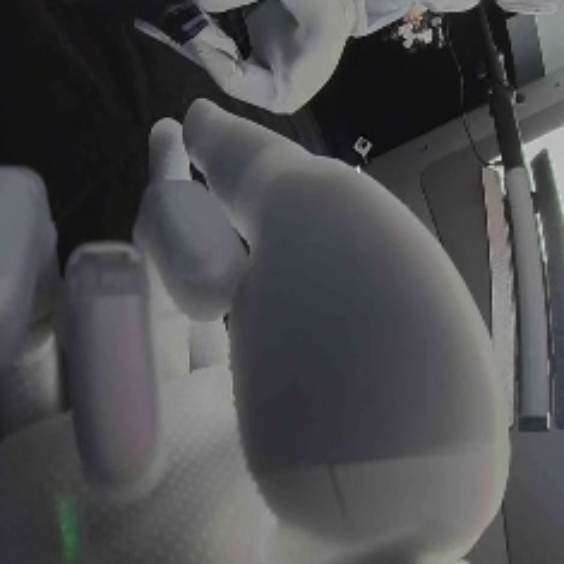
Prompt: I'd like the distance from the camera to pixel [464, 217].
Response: 2.008 m

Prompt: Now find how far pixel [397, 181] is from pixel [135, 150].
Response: 2.386 m

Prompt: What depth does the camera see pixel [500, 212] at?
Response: 0.501 m

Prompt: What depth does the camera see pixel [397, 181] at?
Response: 2.677 m

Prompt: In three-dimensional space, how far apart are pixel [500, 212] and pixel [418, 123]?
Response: 2.648 m

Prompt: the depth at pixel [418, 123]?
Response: 2.746 m

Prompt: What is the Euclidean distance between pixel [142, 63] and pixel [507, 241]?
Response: 1.048 m

